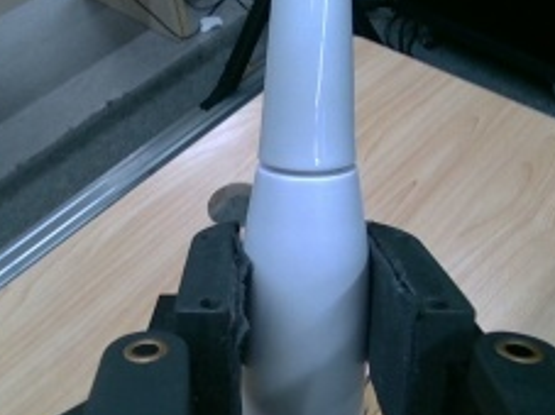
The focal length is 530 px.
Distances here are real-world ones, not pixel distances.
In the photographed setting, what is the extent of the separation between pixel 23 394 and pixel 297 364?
0.329 metres

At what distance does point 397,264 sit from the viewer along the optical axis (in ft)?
0.291

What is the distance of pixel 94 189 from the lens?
1283 mm

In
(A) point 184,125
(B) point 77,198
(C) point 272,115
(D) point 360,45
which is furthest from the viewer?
(A) point 184,125

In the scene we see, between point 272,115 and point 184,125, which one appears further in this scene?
point 184,125

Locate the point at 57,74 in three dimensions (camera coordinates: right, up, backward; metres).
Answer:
(-0.668, 0.403, -1.595)

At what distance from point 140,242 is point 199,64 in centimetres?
123.9

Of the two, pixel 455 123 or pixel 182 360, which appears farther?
pixel 455 123

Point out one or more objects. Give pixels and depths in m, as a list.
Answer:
- toothbrush (309,274): 0.090 m

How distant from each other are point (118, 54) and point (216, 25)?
1.051 feet

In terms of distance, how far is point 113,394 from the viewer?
2.40 inches

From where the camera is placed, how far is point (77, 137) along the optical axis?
1410 mm

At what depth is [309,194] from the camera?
88mm

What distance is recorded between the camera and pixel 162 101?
1485 mm

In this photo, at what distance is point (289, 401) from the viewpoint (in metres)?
0.096

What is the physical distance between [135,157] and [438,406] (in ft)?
4.372

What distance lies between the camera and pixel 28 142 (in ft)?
4.619

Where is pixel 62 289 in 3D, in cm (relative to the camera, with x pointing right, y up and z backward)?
(-16.8, -6.4, -40.1)
